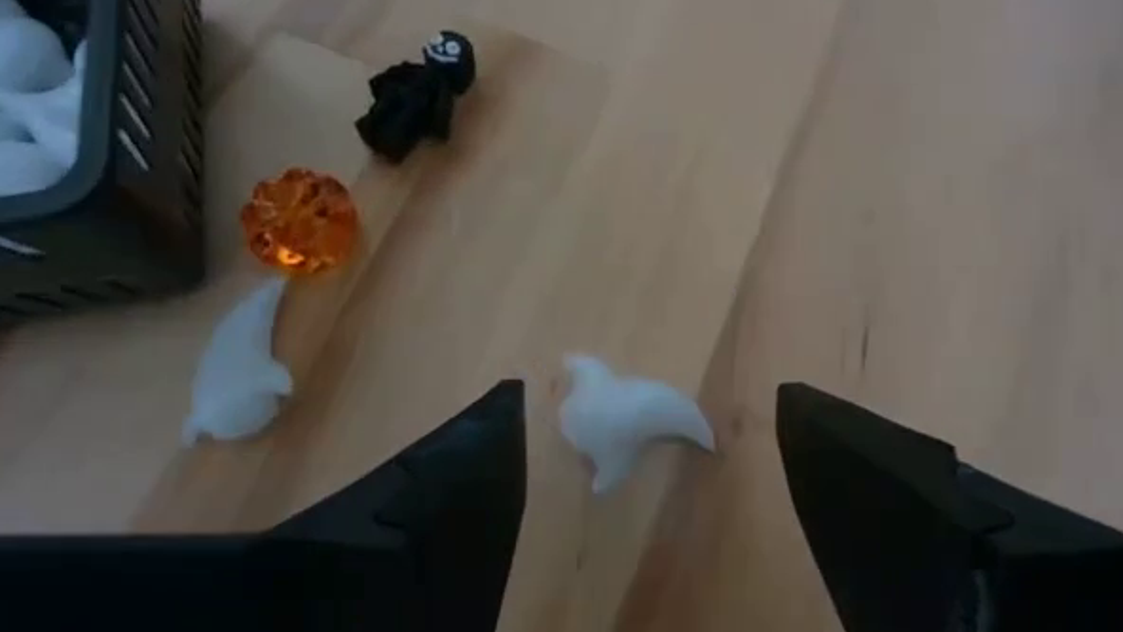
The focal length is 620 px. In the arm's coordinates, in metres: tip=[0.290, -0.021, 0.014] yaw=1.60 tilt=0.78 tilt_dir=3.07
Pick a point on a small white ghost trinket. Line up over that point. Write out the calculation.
Small white ghost trinket: at (630, 420)
Going straight down, the gripper lands at: (651, 441)
Gap right in the picture ≈ -0.005 m
Gap up in the picture ≈ 0.005 m
Picture right, in the arm's axes = (cos(yaw), sin(yaw)) = (cos(1.60), sin(1.60)) = (-0.029, 1.000)
Picture up, in the arm's axes = (-sin(yaw), cos(yaw)) = (-1.000, -0.029)
Move = gap right × picture right + gap up × picture up = -0.005 × (-0.029, 1.000) + 0.005 × (-1.000, -0.029) = (-0.005, -0.005) m
Goal = tip + move = (0.290, -0.021) + (-0.005, -0.005) = (0.285, -0.026) m
Distance to move = √((-0.005)² + (-0.005)²) = 0.007 m
Lined up before moving (within 0.02 m)? 0.007 < 0.02, so yes
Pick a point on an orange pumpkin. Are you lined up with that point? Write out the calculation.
Orange pumpkin: at (296, 223)
Going straight down, the gripper lands at: (651, 441)
Gap right in the picture ≈ -0.078 m
Gap up in the picture ≈ 0.044 m
Picture right, in the arm's axes = (cos(yaw), sin(yaw)) = (cos(1.60), sin(1.60)) = (-0.029, 1.000)
Picture up, in the arm's axes = (-sin(yaw), cos(yaw)) = (-1.000, -0.029)
Move = gap right × picture right + gap up × picture up = -0.078 × (-0.029, 1.000) + 0.044 × (-1.000, -0.029) = (-0.042, -0.079) m
Goal = tip + move = (0.290, -0.021) + (-0.042, -0.079) = (0.248, -0.100) m
Distance to move = √((-0.042)² + (-0.079)²) = 0.089 m
Lined up (within 0.02 m)? 0.089 ≥ 0.02, so no
